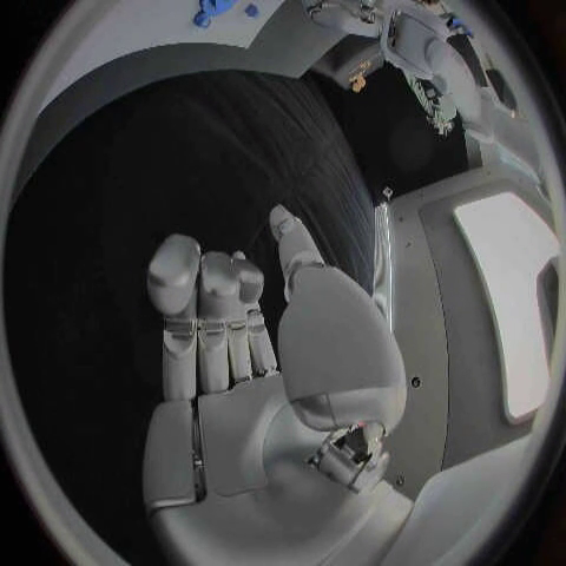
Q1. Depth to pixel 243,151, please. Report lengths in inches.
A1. About 27.4 inches from the camera.

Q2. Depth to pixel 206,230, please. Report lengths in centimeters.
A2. Depth: 54.8 centimeters.

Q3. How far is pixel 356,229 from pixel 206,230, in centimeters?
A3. Best guess: 157.8 centimeters.

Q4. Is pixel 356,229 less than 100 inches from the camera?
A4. yes

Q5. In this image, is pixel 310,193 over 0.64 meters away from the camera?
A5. yes

